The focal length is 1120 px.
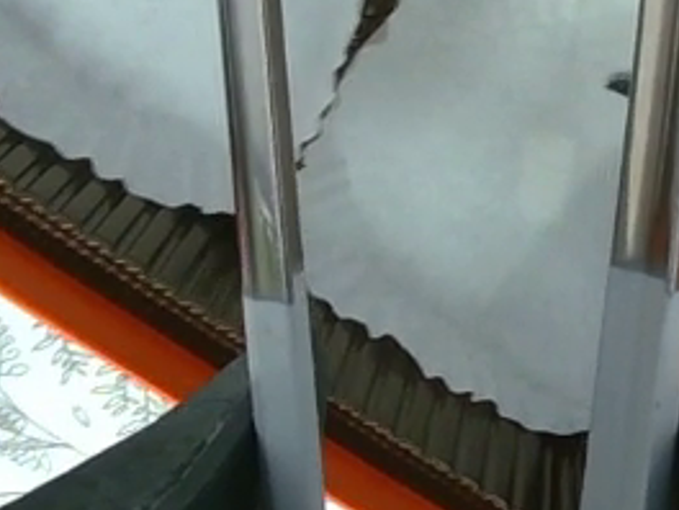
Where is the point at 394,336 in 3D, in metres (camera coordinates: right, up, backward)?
(0.011, -0.015, -0.208)

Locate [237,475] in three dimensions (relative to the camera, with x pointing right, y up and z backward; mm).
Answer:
(-8, -19, -99)

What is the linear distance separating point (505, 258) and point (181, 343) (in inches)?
2.61

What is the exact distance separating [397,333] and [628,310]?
0.393 ft

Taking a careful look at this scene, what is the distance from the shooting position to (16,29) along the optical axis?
8.10 inches

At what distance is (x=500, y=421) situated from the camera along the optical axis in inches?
8.26

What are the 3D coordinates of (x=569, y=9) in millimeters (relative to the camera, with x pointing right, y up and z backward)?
(41, 43, -192)

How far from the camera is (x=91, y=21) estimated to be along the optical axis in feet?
0.682

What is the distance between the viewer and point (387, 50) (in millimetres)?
200

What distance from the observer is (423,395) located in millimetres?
203

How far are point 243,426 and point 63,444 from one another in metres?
0.174

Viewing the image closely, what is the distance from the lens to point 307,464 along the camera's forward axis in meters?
0.108

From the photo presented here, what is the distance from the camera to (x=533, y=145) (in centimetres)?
20.6

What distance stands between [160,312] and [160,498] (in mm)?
102

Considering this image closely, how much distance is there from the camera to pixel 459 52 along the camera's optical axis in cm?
19.9

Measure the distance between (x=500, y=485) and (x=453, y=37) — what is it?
3.16 inches

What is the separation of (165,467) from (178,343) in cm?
9.4

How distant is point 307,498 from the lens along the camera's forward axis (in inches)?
4.26
